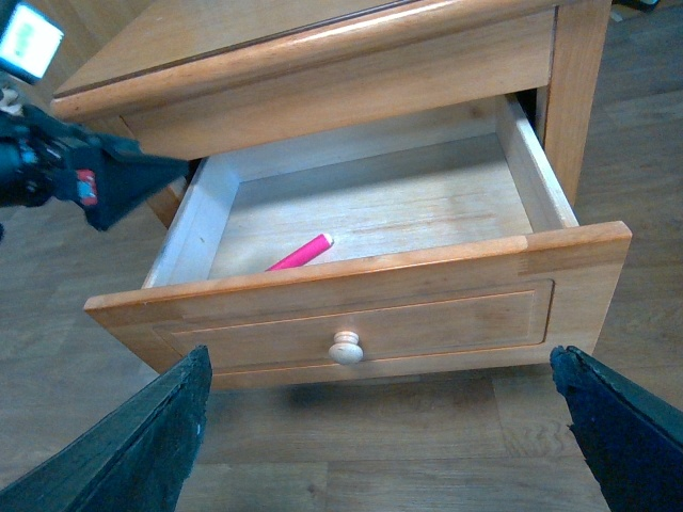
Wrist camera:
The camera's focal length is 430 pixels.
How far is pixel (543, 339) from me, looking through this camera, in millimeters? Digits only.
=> 312
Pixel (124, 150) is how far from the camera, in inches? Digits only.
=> 12.0
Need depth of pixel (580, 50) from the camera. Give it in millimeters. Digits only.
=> 328
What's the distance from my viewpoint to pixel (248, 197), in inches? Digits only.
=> 21.3
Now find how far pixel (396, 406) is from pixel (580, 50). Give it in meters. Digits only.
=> 0.489
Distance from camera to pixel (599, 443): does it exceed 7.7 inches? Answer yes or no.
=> No
